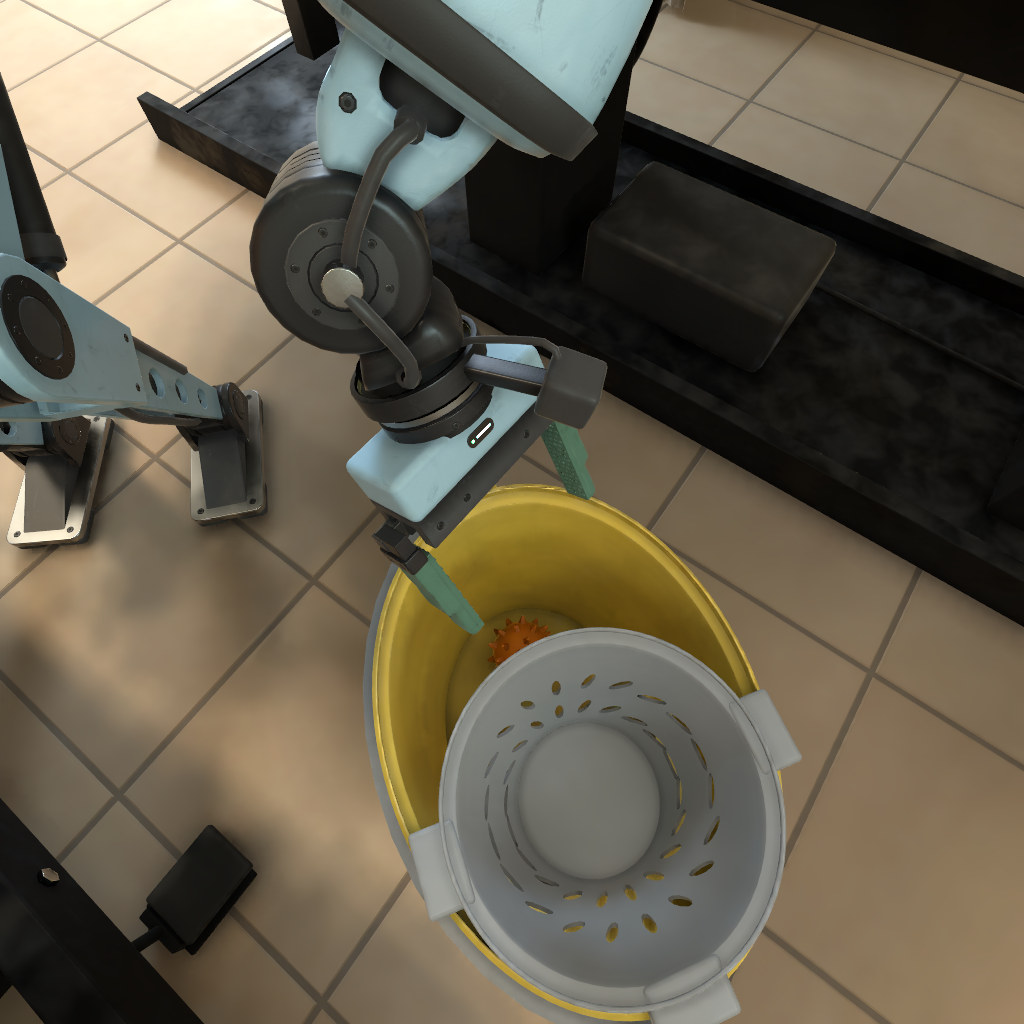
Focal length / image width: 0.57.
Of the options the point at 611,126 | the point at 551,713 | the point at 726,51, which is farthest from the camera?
the point at 726,51

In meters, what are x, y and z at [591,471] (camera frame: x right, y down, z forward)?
(0.109, -0.055, 0.823)

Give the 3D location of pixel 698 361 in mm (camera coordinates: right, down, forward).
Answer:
(271, -218, 874)

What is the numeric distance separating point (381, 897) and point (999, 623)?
776 millimetres

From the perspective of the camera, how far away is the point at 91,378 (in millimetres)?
449

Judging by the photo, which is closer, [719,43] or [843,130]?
[843,130]

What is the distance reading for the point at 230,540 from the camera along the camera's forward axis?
0.78 meters

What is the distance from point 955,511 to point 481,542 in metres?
0.63

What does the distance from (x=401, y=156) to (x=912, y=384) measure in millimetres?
885

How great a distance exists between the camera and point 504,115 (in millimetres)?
187

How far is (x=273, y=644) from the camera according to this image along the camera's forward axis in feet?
2.38

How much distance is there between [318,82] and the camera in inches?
46.11

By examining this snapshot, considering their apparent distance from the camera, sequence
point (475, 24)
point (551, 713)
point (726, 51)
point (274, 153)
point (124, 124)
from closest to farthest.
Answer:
point (475, 24)
point (551, 713)
point (274, 153)
point (124, 124)
point (726, 51)

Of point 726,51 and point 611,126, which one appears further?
point 726,51

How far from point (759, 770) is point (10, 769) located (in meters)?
0.78

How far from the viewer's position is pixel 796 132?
3.707ft

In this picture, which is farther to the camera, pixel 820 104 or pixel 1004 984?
pixel 820 104

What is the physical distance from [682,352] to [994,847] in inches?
26.95

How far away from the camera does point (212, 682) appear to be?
0.71m

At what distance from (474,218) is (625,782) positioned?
32.05 inches

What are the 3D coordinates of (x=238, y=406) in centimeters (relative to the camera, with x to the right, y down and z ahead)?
(-35.5, -13.7, 78.1)

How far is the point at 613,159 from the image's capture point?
0.93m

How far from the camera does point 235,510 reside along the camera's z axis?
774 millimetres
